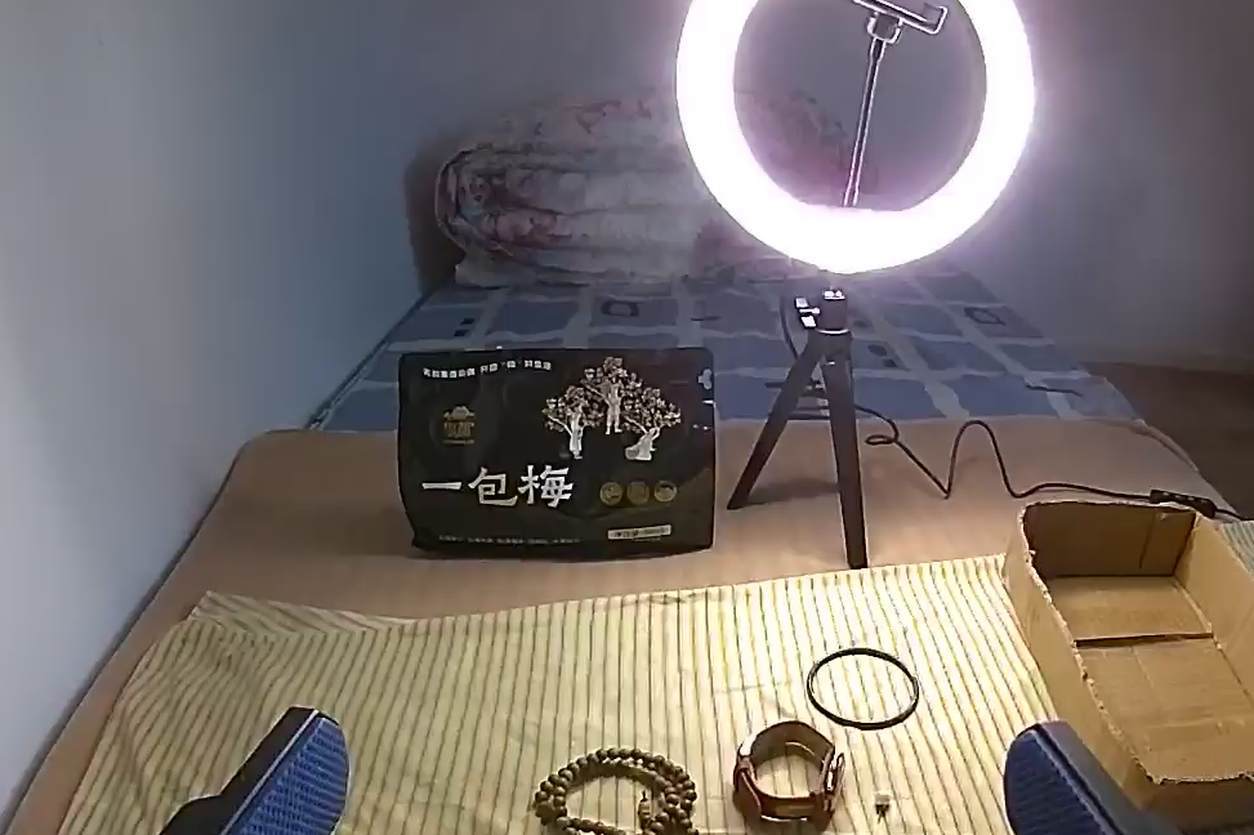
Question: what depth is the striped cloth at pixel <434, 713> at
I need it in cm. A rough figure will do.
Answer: about 45 cm

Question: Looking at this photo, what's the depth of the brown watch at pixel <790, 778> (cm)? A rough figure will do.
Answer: about 41 cm

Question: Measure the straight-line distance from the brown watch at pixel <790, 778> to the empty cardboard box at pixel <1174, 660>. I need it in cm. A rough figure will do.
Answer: about 29 cm

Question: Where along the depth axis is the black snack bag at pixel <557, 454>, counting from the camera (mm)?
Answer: about 578 mm

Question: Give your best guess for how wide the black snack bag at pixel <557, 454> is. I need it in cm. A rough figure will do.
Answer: about 15 cm

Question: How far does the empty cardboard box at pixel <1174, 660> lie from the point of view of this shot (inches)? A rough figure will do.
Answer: about 18 in

